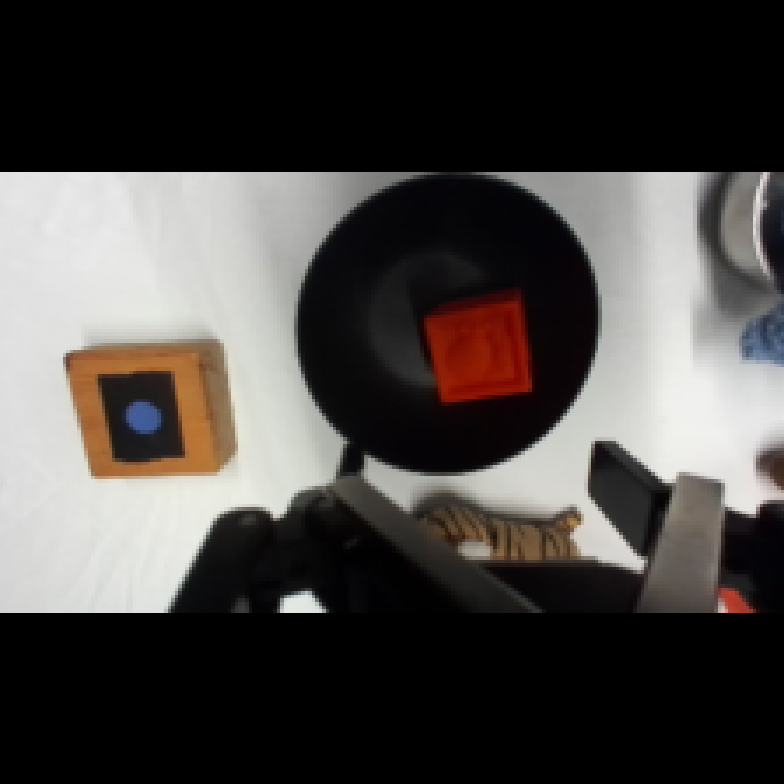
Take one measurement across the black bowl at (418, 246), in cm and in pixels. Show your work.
True span: about 17.4 cm
Opposite edges: (299, 325), (596, 325)
Span in the image = 596 - 299 = 297 px
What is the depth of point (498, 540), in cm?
31.2
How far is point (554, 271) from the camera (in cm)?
25.7
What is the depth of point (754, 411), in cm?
33.2
